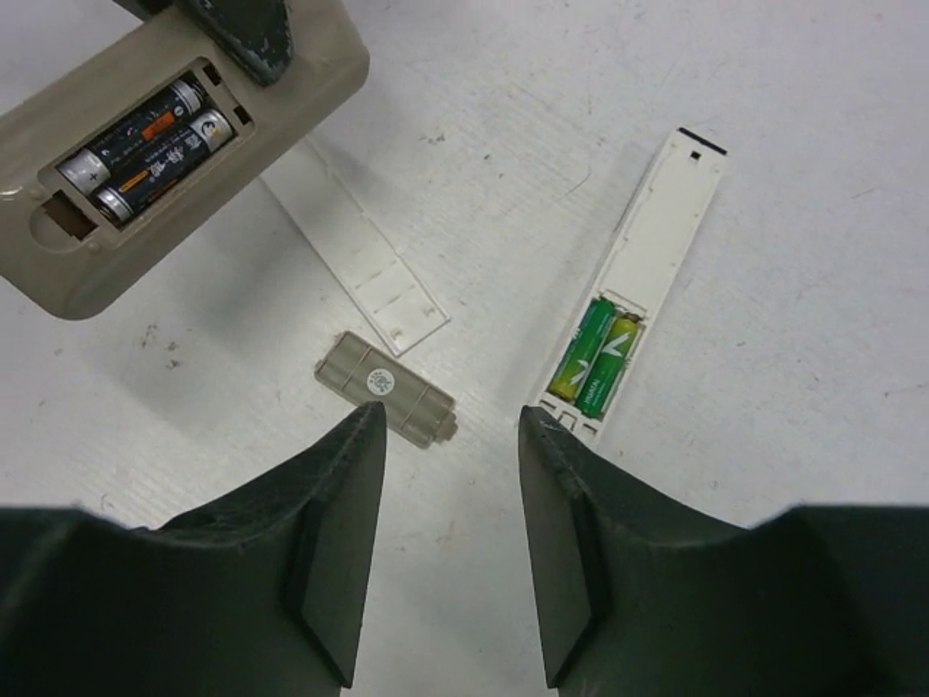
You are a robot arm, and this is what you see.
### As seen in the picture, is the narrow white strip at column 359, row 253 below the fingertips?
no

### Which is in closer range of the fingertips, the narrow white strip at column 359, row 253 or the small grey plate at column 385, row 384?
the small grey plate

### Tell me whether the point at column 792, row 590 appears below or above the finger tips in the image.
below

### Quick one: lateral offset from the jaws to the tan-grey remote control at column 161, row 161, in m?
left by 0.078m

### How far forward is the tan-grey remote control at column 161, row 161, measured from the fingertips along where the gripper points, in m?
0.054m

